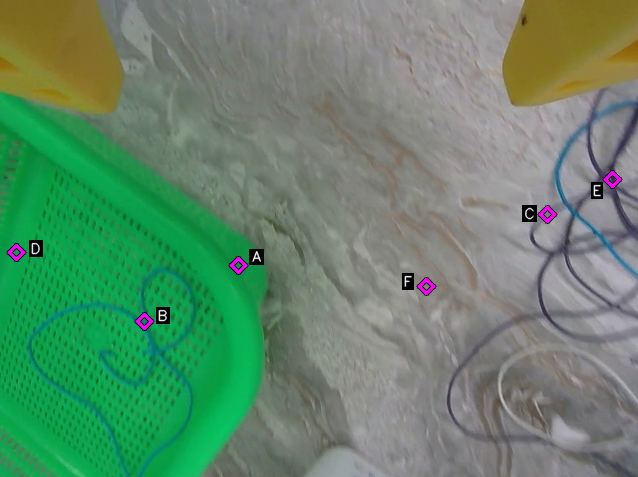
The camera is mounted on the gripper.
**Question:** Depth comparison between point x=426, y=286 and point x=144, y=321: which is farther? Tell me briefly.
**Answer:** Point x=144, y=321.

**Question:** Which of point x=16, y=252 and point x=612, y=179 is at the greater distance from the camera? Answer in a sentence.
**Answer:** My answer is point x=16, y=252.

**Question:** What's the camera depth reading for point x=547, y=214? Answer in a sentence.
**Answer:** I'd say 20.4 cm.

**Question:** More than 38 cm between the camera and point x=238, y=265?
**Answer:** no

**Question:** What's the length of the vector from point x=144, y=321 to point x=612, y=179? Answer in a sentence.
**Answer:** The distance is about 30.9 cm.

